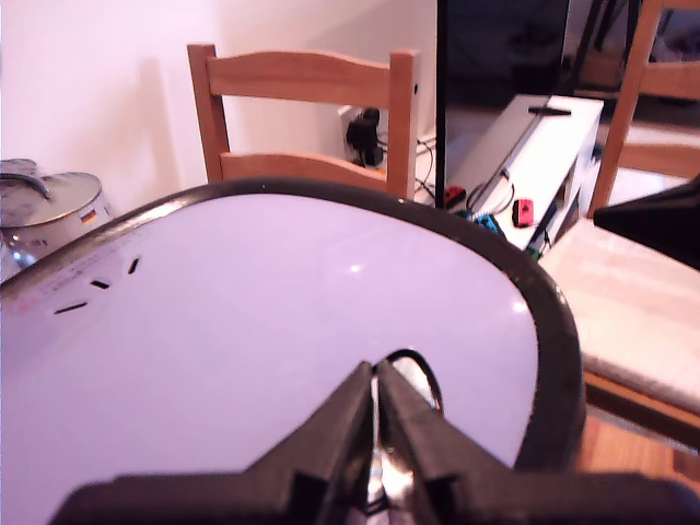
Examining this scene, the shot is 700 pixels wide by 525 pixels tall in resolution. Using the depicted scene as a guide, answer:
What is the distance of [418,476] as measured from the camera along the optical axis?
0.259 ft

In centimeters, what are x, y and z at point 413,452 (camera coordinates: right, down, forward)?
(1.0, 3.3, 8.4)

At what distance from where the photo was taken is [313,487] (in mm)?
67

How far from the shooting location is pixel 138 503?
55 mm

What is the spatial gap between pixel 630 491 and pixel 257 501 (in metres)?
0.04

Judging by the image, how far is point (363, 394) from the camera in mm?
109

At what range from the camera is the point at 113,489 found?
0.187 ft

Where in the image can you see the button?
(418, 378)

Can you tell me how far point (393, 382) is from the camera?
4.55 inches

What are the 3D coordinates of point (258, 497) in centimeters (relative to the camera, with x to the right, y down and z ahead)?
(-1.1, 2.6, 5.5)

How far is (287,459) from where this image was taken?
83 millimetres

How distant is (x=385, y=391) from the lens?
0.11 metres
